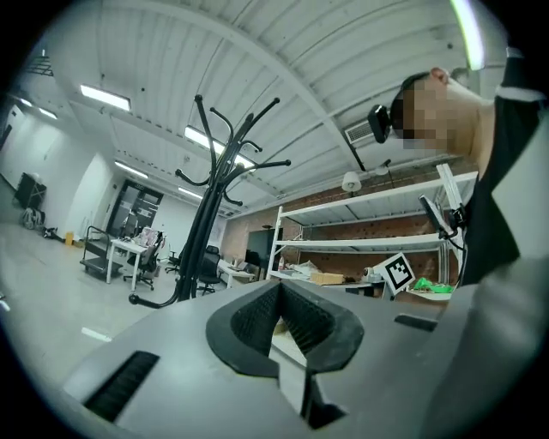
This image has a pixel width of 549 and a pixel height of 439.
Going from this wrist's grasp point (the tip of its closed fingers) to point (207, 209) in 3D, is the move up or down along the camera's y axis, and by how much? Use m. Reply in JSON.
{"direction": "up", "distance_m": 0.074}

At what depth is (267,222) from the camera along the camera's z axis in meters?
3.39

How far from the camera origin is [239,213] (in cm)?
483.9

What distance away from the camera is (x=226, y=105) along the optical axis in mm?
1350

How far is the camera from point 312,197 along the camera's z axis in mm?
2499

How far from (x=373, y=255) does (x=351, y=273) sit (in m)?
0.37

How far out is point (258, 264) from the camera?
2400 millimetres

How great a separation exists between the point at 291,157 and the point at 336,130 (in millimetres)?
980

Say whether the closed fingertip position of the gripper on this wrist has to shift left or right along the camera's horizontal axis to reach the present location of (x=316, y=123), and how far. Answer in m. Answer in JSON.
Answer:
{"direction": "right", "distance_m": 0.484}

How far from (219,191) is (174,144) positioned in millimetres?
2598

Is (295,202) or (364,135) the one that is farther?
(295,202)

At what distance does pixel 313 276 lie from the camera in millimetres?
1195

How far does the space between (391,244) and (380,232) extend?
0.64 m

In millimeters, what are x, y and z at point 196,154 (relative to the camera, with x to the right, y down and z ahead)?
(-1494, -1201, 2091)

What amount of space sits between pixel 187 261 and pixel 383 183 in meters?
2.24

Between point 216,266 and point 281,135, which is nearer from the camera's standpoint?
point 281,135

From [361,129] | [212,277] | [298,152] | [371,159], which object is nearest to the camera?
[361,129]

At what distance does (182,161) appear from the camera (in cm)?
266.8

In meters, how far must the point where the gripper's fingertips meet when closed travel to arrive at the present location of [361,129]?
1.78

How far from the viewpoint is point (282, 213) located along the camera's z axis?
77.08 inches

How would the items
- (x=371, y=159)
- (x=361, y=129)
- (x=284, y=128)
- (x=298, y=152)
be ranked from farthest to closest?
1. (x=298, y=152)
2. (x=284, y=128)
3. (x=371, y=159)
4. (x=361, y=129)

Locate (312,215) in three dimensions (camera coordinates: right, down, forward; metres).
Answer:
(0.525, -0.029, 1.779)

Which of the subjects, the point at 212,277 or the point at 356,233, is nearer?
the point at 356,233

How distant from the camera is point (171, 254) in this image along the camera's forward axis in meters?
3.94

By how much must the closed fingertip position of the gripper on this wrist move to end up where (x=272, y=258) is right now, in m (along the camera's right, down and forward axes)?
(-0.052, 0.527, 1.670)

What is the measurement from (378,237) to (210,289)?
3567mm

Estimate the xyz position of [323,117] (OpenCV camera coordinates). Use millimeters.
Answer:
(532, -1112, 1160)
